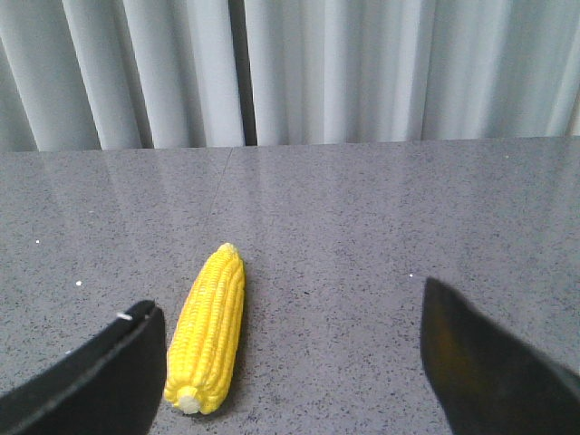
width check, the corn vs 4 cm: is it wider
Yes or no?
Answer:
yes
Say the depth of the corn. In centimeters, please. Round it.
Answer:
34 cm
